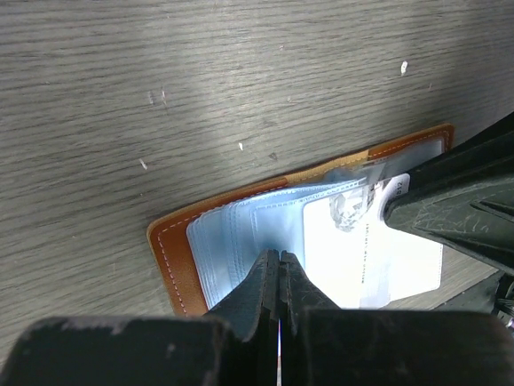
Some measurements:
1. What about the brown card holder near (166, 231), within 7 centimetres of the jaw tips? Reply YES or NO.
YES
